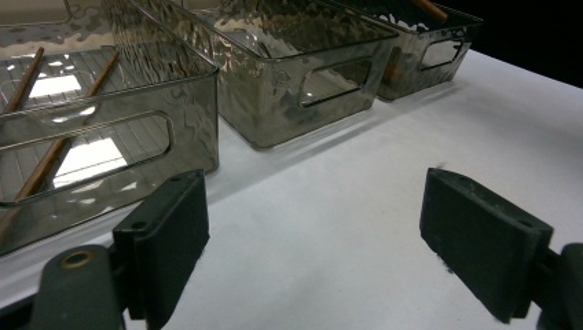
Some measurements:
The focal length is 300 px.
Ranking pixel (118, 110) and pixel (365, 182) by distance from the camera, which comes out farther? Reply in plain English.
Pixel (365, 182) is more distant.
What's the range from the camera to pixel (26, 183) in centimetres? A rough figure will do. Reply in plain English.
Pixel (26, 183) sits about 18cm away.
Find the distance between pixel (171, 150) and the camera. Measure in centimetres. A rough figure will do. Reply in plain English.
18cm from the camera.
